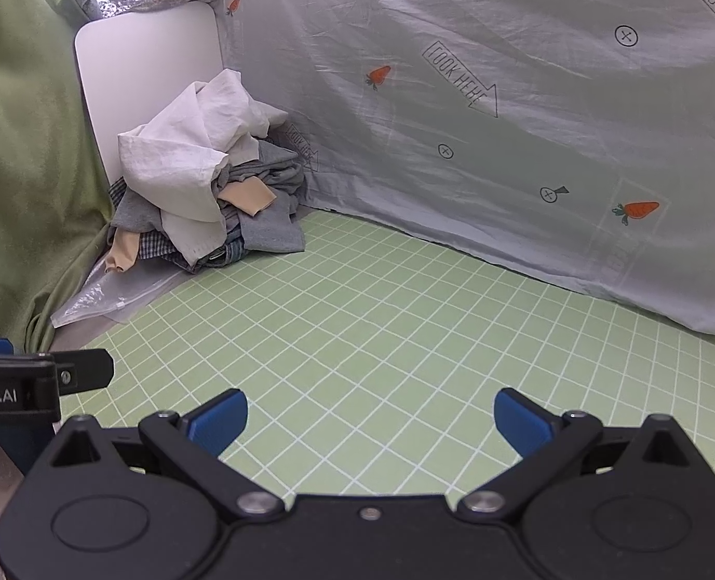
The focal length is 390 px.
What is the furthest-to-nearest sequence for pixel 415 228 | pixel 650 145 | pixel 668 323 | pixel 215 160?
pixel 415 228, pixel 215 160, pixel 668 323, pixel 650 145

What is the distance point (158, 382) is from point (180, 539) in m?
0.464

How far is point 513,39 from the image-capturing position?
0.388 meters

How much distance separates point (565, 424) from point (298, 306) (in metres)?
0.483

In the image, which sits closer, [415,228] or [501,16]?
[501,16]

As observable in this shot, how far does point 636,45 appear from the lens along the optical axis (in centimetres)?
28.2

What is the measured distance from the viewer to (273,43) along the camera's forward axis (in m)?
0.700

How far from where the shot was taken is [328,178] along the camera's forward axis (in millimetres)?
828

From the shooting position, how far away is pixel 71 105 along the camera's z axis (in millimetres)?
573

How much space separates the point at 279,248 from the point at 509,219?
0.392m

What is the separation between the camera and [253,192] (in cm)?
69.3

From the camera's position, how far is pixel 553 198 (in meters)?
0.495

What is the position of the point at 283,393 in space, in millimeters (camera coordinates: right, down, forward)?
(-83, 114, 413)

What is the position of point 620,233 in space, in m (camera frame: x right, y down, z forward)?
(0.361, -0.080, 0.442)

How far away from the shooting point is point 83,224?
0.712m

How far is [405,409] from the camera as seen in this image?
381 mm

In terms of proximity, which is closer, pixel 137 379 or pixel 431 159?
pixel 137 379

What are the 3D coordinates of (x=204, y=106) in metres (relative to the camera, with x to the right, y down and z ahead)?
(-0.293, -0.349, 0.636)

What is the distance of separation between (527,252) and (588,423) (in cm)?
54.0

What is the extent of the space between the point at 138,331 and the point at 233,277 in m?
0.184

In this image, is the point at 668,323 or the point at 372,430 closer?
the point at 372,430

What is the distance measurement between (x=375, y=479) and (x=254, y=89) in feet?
2.847

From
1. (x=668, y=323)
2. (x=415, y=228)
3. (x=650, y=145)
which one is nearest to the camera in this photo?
(x=650, y=145)
